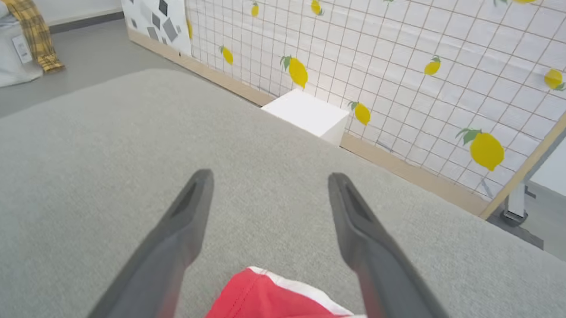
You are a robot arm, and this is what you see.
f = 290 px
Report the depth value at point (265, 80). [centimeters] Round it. roughly 110 cm
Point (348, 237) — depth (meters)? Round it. roughly 0.09 m
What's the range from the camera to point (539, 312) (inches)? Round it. roughly 11 in
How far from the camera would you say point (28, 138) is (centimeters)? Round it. roughly 40 cm
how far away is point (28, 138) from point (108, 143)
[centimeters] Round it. roughly 13 cm
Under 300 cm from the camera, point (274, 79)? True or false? true
